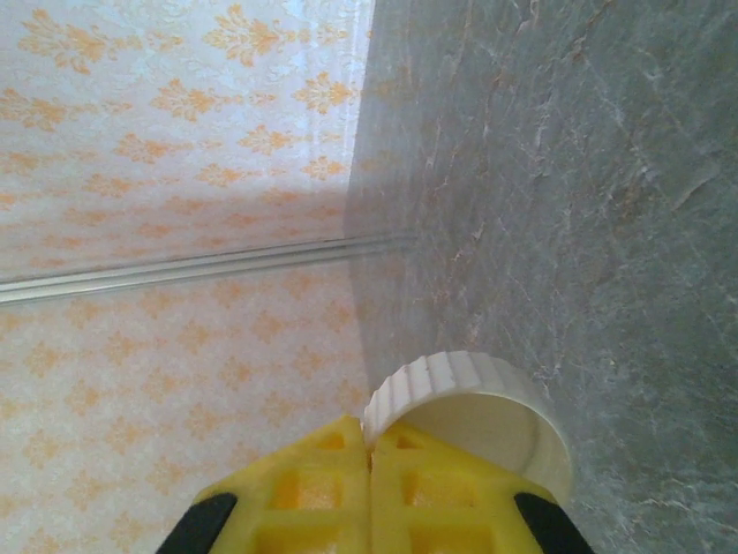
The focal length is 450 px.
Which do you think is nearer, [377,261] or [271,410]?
[377,261]

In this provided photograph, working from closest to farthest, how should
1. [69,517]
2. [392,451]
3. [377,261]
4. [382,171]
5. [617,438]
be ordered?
[392,451], [617,438], [382,171], [377,261], [69,517]

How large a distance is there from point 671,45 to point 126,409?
0.844 metres

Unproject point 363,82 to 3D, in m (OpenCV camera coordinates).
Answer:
(-0.009, -0.170, 0.402)

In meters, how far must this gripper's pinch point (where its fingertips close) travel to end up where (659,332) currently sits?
0.067

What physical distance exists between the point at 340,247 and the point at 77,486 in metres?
0.570

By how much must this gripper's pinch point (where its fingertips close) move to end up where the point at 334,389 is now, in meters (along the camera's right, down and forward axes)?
(-0.067, 0.166, 0.687)

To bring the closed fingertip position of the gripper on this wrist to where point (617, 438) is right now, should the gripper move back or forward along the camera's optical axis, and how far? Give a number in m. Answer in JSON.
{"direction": "forward", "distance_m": 0.026}

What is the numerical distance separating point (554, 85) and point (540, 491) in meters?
0.107

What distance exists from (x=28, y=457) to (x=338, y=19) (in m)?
0.799

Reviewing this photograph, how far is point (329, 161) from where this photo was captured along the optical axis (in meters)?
0.537

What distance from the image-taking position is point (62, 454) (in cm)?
71.1

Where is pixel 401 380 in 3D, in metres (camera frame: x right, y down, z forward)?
(0.006, 0.022, 0.092)

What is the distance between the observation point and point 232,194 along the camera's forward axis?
1.923ft

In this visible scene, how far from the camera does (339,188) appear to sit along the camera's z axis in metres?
0.617

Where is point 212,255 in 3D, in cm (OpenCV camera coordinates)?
(-28.4, -3.1, 79.5)

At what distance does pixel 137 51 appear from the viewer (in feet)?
1.101

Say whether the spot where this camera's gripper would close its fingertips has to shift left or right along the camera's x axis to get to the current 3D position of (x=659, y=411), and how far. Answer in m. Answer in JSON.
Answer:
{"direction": "right", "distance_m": 0.065}

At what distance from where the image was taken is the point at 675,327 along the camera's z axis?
9.5 cm

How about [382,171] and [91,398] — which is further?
[91,398]

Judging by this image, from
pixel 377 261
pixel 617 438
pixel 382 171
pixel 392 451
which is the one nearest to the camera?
pixel 392 451

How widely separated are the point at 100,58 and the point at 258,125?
0.475 feet

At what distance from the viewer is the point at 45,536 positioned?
681mm

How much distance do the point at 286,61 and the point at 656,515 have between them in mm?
377

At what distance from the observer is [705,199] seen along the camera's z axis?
84 millimetres

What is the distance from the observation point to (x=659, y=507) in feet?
0.351

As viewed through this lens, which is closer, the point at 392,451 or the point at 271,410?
the point at 392,451
